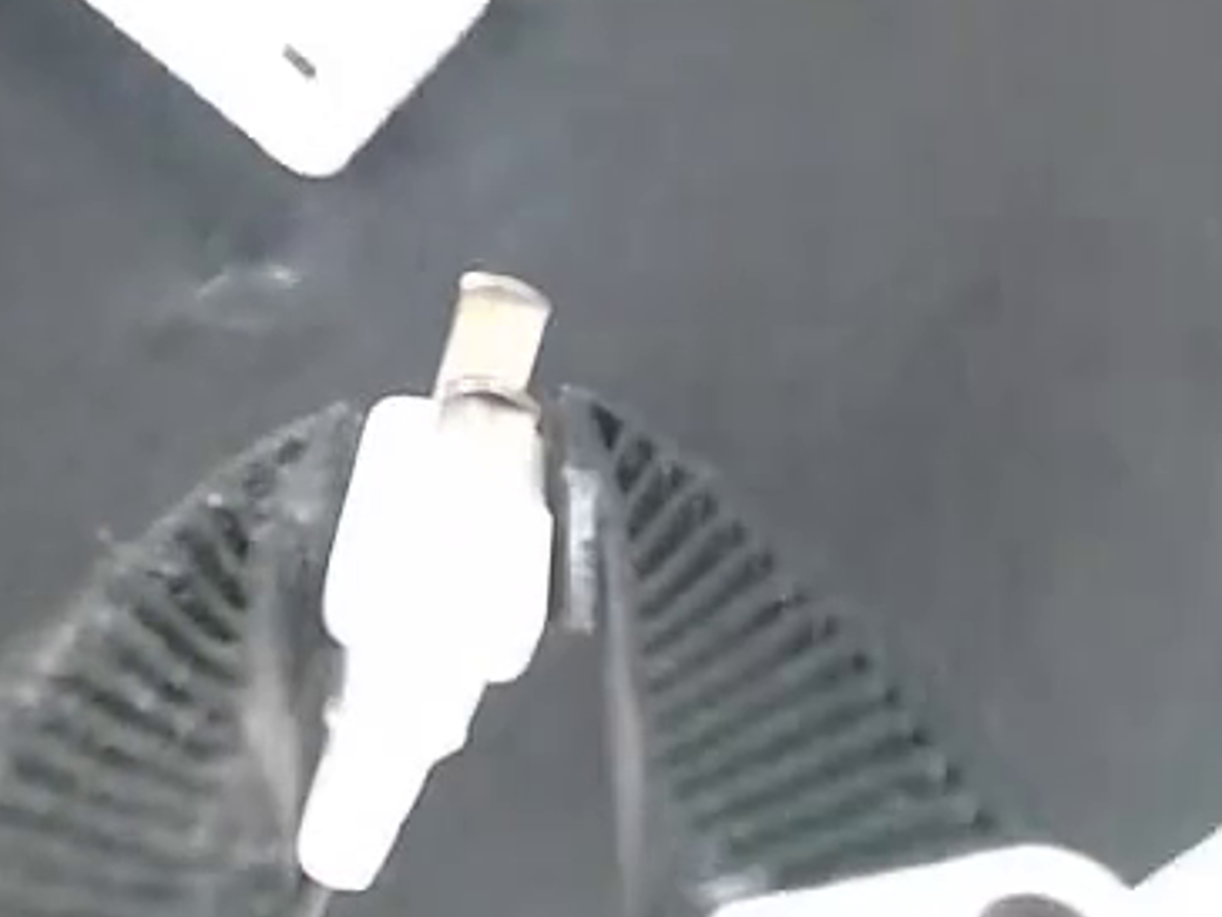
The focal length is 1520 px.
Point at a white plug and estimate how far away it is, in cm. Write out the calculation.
Pixel: (448, 532)
Edges: (329, 574), (546, 596)
Apparent size = sqrt((546 - 329)^2 + (596 - 574)^2) = 218 px
Actual size ≈ 1.7 cm
Distance = focal length * actual size / apparent size = 1520 * 1.7 / 218 = 11.9 cm
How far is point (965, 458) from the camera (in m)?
0.210
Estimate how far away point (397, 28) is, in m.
0.157
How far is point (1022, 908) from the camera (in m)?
0.079
